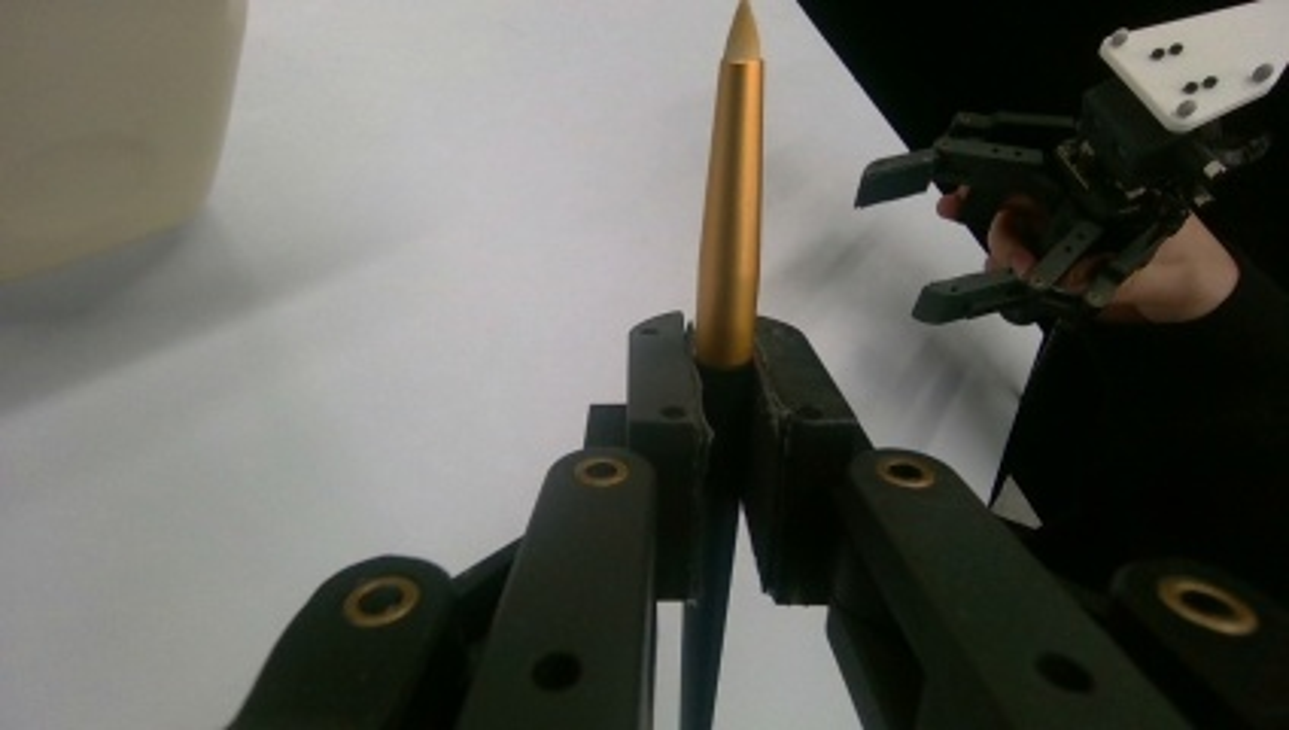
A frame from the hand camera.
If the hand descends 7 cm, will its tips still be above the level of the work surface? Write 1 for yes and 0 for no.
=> 1.
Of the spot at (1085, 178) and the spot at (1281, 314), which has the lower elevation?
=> The spot at (1085, 178).
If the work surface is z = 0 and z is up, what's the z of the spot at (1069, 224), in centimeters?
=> 11.3 cm.
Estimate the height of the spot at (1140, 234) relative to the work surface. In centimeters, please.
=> 13.2 cm.
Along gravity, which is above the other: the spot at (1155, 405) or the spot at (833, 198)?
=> The spot at (1155, 405).
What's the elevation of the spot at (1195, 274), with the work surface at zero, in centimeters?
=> 13.2 cm.
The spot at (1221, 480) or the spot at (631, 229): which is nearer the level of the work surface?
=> The spot at (631, 229).
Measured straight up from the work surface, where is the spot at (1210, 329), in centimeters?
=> 12.3 cm.
